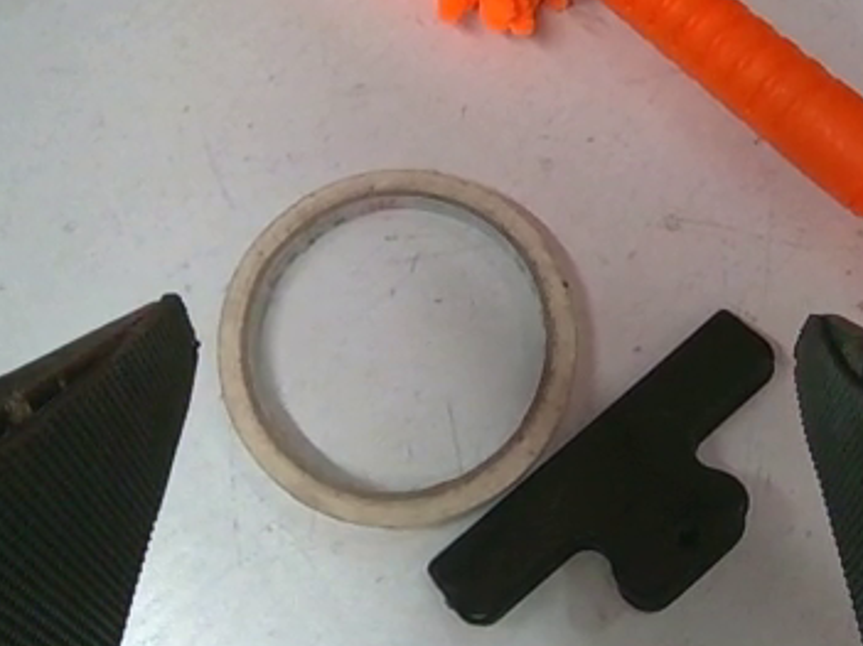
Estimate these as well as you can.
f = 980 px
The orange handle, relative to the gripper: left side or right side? Right.
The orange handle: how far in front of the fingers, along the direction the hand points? 8.9 cm.
